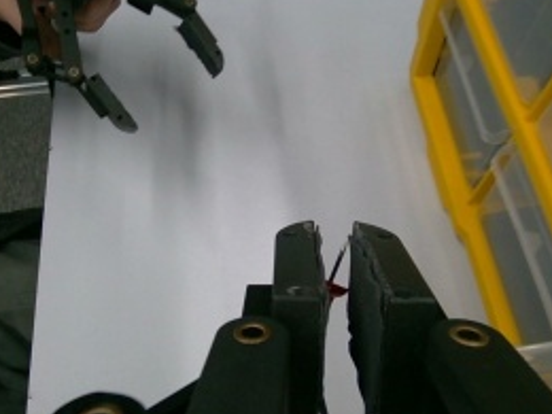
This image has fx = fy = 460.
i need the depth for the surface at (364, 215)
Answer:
14.1 inches
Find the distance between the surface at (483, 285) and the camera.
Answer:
12.1 inches
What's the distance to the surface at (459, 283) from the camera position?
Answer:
12.9 inches
